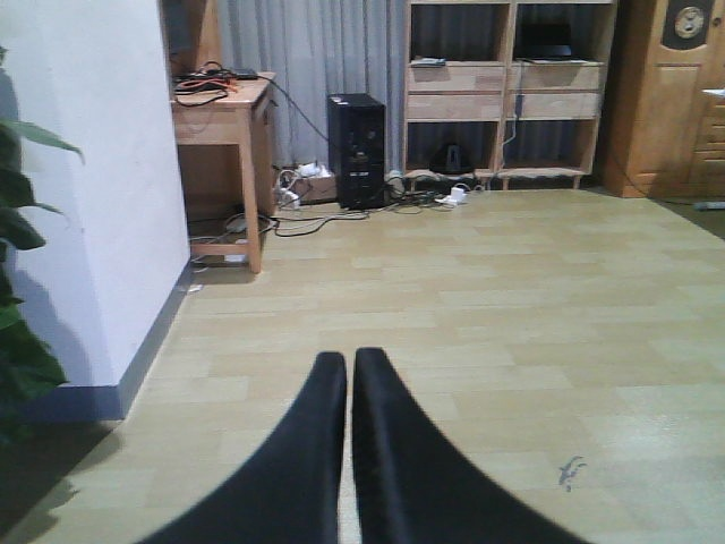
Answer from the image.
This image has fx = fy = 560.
Input: I need to know which is nearer the camera, the shelf at (460, 109) or the spot at (416, 329). Reply in plain English.
Output: It looks like the spot at (416, 329) is nearer.
Input: Depth of the spot at (540, 418) from the viewer? In meters, please. Roughly is fine. Reply in plain English.
Output: 1.5 meters from the camera.
Input: I need the depth offset of the spot at (263, 222) relative to the spot at (167, 411), please. In meters, please. Roughly is fine. Reply in plain English.
Output: 1.5 meters.
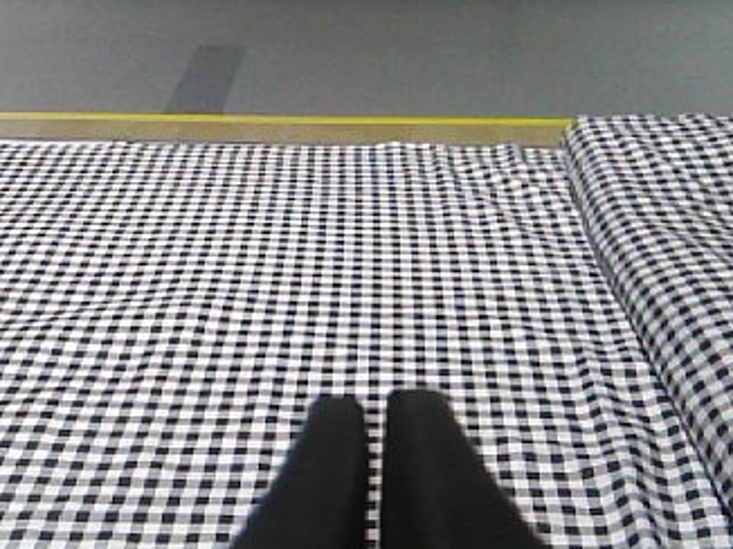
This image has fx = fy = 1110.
Input: I need to know which is nearer the camera, the sheet at (612, 284) or the spot at (612, 509). Reply in plain English.
Output: It looks like the spot at (612, 509) is nearer.
Input: Depth of the spot at (174, 511) from the viewer? In meters, please. Roughly is fine. Reply in plain English.
Output: 0.8 meters from the camera.
Input: I need the depth offset of the spot at (441, 190) relative to the spot at (223, 320), please. In meters, please. Roughly is fine. Reply in plain English.
Output: 0.3 meters.
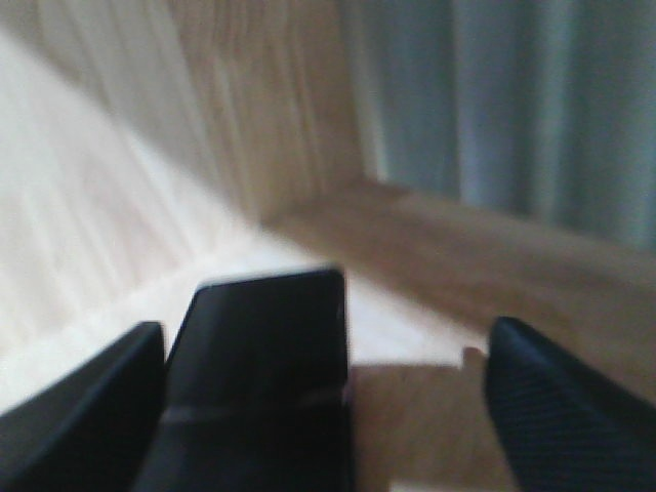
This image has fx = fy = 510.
Input: I need to know which is nearer the camera, the phone at (255, 379) or the spot at (226, 116). Reply in plain English.
Output: It looks like the phone at (255, 379) is nearer.
